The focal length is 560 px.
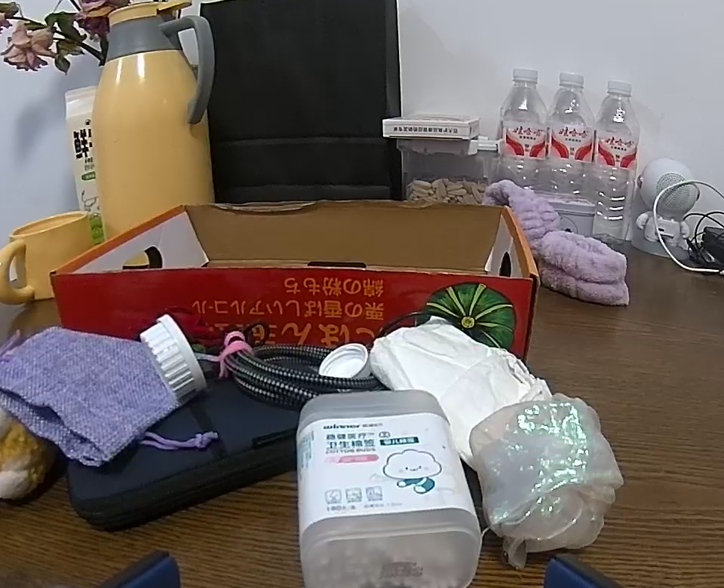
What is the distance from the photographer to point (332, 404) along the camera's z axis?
23.5cm

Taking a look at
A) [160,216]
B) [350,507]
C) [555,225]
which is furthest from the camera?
[555,225]

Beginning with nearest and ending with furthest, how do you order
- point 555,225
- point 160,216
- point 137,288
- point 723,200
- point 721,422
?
point 721,422 < point 137,288 < point 160,216 < point 555,225 < point 723,200

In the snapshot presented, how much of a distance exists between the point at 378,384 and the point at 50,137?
0.902m

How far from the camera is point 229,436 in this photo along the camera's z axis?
24.3 cm

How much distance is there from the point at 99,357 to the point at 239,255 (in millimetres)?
324

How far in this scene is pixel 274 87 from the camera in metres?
0.693

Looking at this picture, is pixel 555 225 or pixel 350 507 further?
pixel 555 225

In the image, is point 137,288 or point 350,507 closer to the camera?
point 350,507

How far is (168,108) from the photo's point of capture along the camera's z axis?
1.898ft

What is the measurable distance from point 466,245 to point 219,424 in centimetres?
35.5

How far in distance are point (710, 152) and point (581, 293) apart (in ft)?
1.386

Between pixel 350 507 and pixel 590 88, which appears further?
pixel 590 88

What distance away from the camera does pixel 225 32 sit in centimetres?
68.3

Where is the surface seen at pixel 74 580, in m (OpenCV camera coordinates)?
(-0.123, 0.114, 0.190)

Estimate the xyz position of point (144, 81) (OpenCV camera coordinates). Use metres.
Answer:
(-0.236, -0.249, 0.566)

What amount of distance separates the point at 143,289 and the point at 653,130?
2.266ft

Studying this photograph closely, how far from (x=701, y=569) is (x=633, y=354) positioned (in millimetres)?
219

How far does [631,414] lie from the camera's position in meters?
0.308

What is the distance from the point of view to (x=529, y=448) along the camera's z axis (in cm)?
19.0

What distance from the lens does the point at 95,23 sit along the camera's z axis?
60.3 centimetres

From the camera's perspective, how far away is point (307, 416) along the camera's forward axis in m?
0.232

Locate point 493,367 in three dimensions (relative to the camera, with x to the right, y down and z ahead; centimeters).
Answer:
(7.0, 3.8, 29.3)
